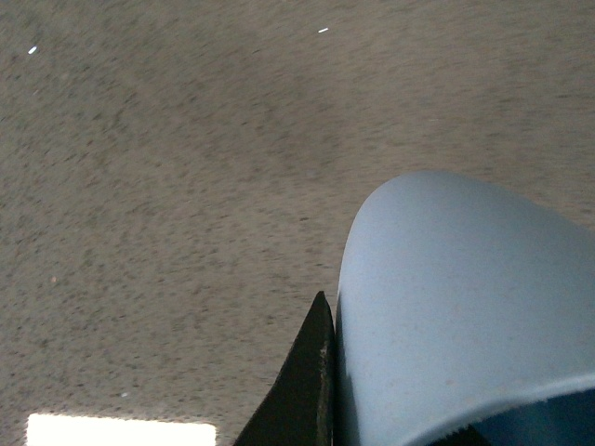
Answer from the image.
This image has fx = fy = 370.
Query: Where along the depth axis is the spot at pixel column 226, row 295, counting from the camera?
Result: Approximately 25.4 centimeters.
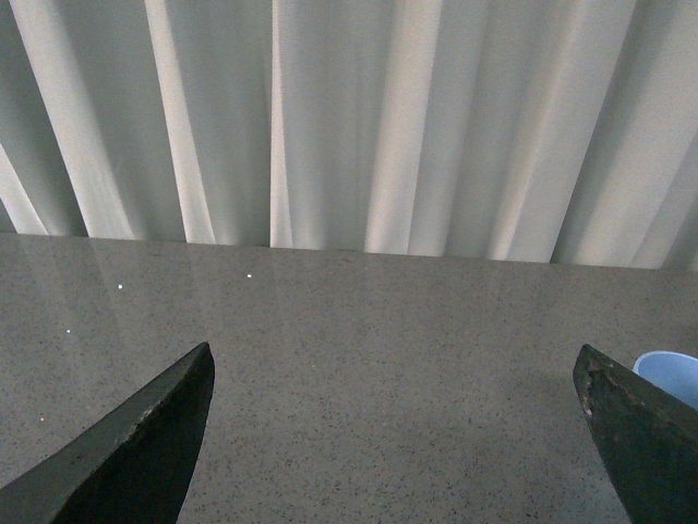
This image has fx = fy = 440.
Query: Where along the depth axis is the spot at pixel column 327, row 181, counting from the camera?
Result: Approximately 63.3 centimeters.
